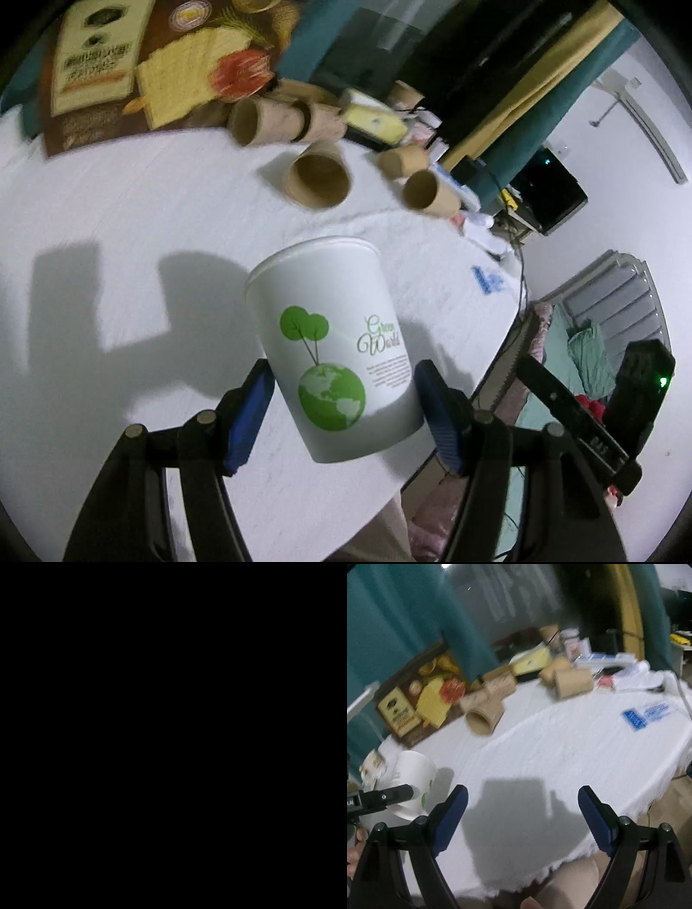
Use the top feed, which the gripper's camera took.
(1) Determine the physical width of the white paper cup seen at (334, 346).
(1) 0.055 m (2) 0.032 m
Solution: 1
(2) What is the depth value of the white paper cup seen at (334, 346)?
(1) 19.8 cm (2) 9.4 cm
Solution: 2
